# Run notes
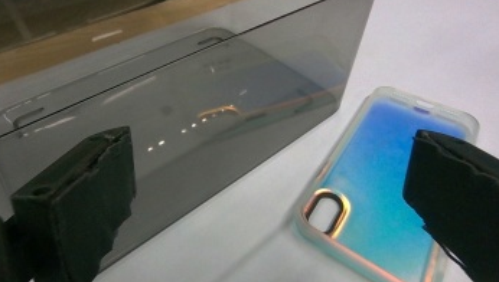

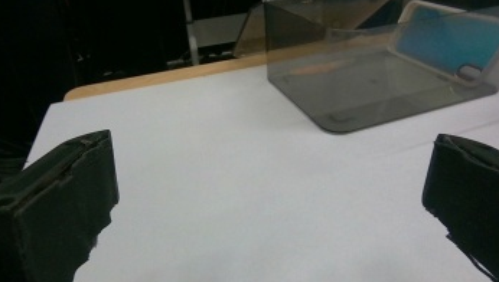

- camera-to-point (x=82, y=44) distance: 1770 millimeters
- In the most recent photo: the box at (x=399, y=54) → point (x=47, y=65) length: 1355 millimeters
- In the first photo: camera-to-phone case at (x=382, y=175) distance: 199 millimeters
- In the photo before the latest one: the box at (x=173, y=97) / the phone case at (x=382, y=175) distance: 144 millimeters
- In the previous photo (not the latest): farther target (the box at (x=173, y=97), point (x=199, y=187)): point (x=199, y=187)
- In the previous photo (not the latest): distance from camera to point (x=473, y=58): 292 millimeters
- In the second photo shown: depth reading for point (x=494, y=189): 72 millimeters
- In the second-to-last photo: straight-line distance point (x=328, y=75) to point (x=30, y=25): 212 millimeters
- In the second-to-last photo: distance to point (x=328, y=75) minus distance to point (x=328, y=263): 31 millimeters
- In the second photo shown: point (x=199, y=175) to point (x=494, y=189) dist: 214 millimeters
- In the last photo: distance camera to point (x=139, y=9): 1554 millimeters
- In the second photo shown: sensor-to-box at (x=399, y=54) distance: 270 millimeters
